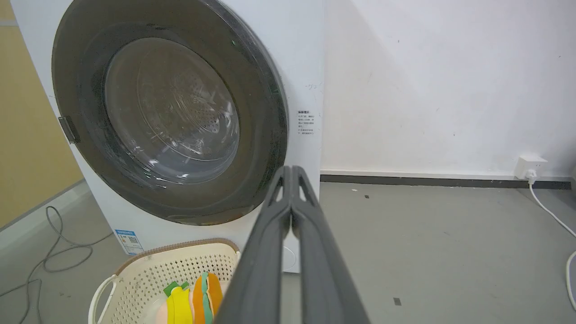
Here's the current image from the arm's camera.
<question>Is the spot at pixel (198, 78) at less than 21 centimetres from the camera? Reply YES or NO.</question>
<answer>NO</answer>
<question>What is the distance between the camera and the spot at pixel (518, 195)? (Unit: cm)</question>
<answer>It's about 90.7 centimetres away.</answer>
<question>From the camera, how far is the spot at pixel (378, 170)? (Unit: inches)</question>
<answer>Close to 39.6 inches.</answer>
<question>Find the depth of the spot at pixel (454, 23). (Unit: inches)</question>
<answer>Depth: 28.1 inches.</answer>
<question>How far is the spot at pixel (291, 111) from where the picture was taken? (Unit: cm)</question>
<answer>That's 40.5 centimetres.</answer>
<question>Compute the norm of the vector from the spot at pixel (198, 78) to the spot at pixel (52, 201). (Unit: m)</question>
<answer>Around 1.078 metres.</answer>
